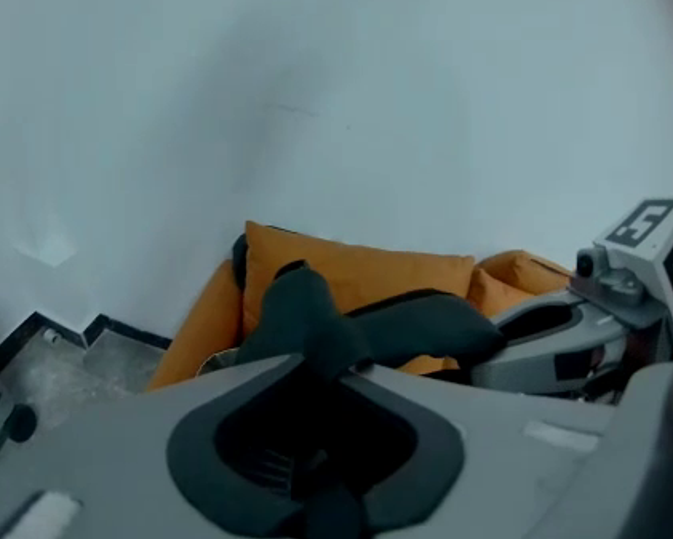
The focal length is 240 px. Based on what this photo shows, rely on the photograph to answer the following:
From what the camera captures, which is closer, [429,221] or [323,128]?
[323,128]

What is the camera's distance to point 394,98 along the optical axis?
1.561ft

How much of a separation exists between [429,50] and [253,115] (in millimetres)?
448

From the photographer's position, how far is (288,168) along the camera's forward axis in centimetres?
54.5

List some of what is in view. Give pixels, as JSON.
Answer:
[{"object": "black backpack strap", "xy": [302, 312]}]

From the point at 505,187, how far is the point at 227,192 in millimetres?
779

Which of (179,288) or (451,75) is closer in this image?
(451,75)

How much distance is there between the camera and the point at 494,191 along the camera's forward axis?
0.611m

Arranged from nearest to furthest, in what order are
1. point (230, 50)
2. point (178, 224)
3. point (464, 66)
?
point (230, 50) → point (464, 66) → point (178, 224)

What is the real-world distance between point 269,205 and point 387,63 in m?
0.452

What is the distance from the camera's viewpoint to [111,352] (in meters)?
0.729

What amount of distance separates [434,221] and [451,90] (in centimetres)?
34.5

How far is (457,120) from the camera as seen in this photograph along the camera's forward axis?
1.668ft

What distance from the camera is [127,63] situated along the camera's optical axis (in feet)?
1.095

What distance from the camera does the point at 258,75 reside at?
42.2 cm

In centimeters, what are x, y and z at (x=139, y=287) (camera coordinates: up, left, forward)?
(-7.7, 66.8, 67.9)

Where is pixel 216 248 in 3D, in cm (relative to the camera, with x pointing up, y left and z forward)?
(5.5, 34.2, 63.8)

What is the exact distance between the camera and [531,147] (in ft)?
1.804
